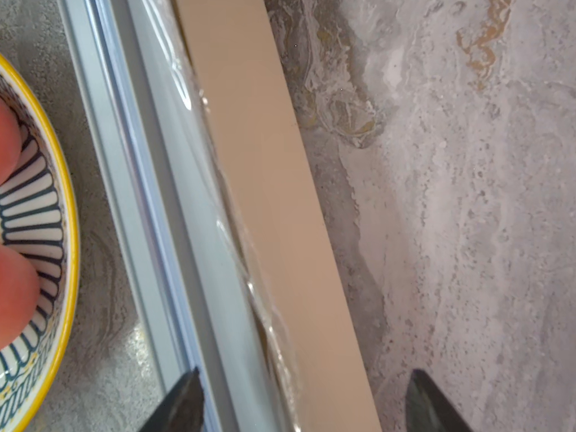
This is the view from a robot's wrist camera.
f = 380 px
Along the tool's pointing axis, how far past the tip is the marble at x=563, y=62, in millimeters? 114 millimeters
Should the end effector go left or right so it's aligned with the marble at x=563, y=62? Right
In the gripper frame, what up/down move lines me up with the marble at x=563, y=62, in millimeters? Up: 54 millimeters
